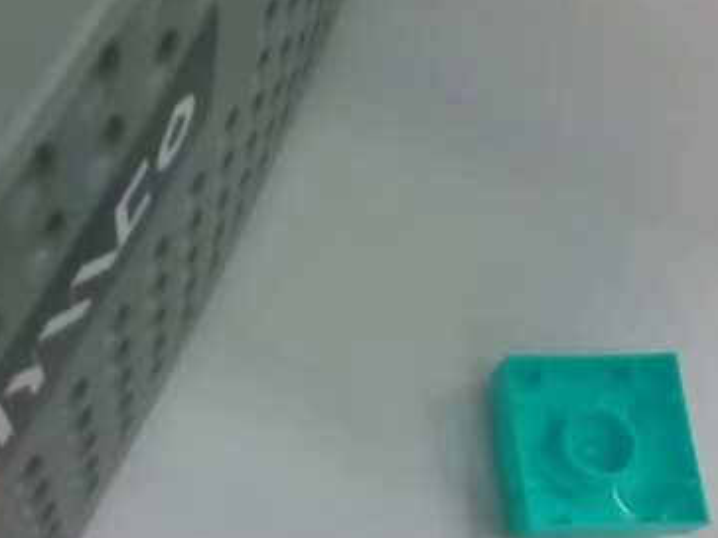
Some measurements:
Operator: Is the teal block seen at 594,442 more than 70 millimetres in width?
Robot: No.
Operator: How far off is the teal block seen at 594,442 from whoever took this picture? In millimeters, please.
Robot: 214
